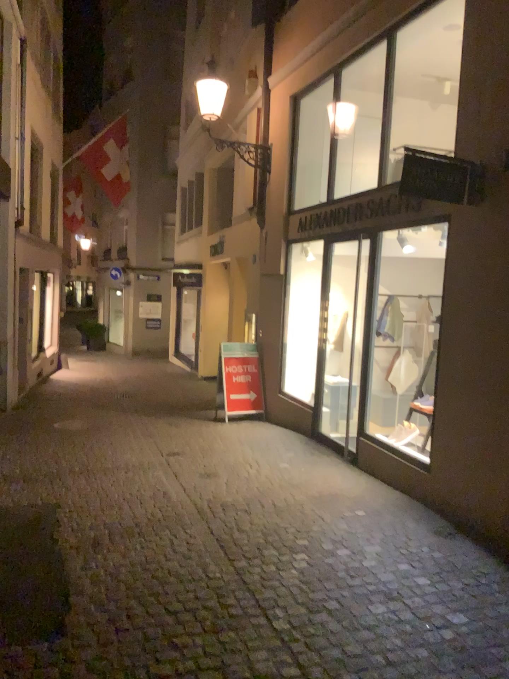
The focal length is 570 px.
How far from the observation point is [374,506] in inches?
189

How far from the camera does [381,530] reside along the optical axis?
426 cm

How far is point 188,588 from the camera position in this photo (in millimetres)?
3254

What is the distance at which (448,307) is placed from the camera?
4.57 metres

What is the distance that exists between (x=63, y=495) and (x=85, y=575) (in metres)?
1.47

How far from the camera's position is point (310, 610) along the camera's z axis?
10.1ft

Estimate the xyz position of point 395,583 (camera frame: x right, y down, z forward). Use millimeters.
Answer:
(846, 1502, 3393)

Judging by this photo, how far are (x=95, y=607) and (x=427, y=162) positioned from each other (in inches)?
145

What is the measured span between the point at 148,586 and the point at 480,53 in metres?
4.38

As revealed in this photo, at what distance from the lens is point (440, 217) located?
4.77 m

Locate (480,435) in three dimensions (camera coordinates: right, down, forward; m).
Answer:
(1.71, 0.78, 4.30)

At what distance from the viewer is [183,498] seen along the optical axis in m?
4.86

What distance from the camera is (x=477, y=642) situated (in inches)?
111

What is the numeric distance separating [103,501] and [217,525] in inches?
40.7

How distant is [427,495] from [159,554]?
2377mm

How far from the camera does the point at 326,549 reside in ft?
12.8

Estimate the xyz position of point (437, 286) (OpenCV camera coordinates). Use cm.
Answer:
(154, -38, 474)
